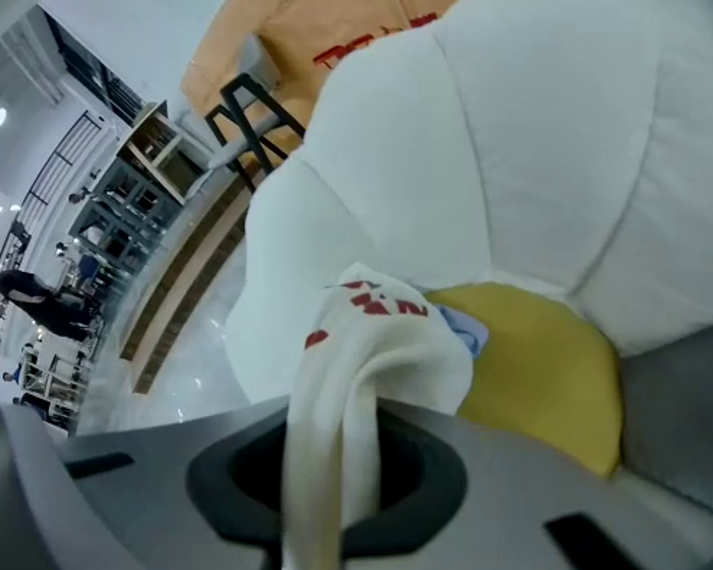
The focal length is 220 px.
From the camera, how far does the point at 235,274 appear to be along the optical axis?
881 mm

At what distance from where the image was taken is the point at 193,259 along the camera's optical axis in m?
1.016

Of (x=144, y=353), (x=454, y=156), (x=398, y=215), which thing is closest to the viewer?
(x=454, y=156)

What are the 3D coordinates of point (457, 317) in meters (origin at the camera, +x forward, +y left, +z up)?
(0.193, -0.093, -0.029)

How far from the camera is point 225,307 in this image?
0.797 meters

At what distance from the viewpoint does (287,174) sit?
24.1 centimetres

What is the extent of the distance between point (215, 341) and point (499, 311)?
0.883m

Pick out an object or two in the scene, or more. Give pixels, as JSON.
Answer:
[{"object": "seat", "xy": [562, 111]}, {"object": "cloth", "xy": [365, 353]}, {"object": "single yellow cushion", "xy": [546, 369]}]

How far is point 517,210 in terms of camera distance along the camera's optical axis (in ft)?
0.568

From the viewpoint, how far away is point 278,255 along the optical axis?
24.5 centimetres

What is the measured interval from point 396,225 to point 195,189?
179.7 centimetres

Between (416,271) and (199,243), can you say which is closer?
(416,271)

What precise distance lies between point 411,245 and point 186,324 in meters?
1.141

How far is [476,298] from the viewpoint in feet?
0.763

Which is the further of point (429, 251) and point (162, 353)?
point (162, 353)

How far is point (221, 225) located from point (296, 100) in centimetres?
74.3

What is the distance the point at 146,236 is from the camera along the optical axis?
4.038 feet

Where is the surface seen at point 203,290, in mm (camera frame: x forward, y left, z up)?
(936, 759, -22)
